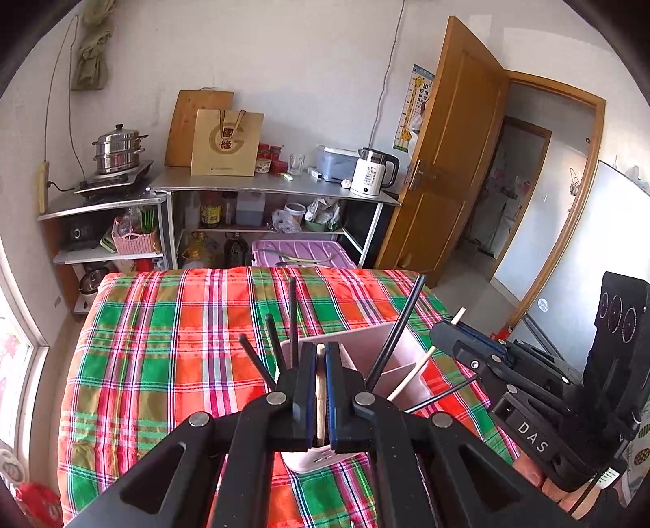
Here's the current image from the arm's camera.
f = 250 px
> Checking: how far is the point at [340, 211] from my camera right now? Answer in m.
Approx. 1.530 meters.
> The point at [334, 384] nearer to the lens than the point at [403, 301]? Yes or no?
Yes.
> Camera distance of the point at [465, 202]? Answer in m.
Approx. 1.502 meters.
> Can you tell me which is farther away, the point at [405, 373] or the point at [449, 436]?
The point at [405, 373].
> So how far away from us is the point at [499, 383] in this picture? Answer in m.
Approx. 0.097 meters.
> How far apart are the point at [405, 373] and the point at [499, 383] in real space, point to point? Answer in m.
Approx. 0.155 meters.
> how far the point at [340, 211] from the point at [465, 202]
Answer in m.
Approx. 0.915 meters.
